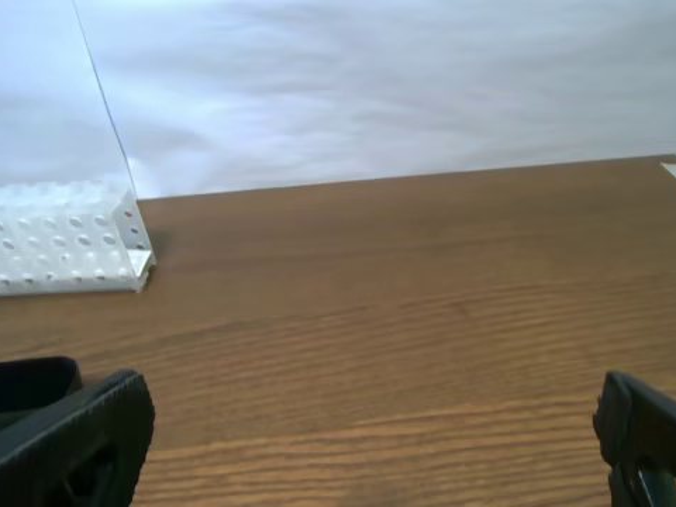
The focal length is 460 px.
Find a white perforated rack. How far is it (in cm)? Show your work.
Location: (38, 238)
Opposite edges: (36, 185), (40, 291)
Span in the image = √((40 − 36)² + (291 − 185)²) = 106 px
True span ≈ 10.2 cm
Depth = focal length × true span ÷ span in the image = 460 × 10.2 ÷ 106 = 44.3 cm
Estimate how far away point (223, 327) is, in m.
0.404
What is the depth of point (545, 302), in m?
0.427
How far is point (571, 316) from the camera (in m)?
0.410
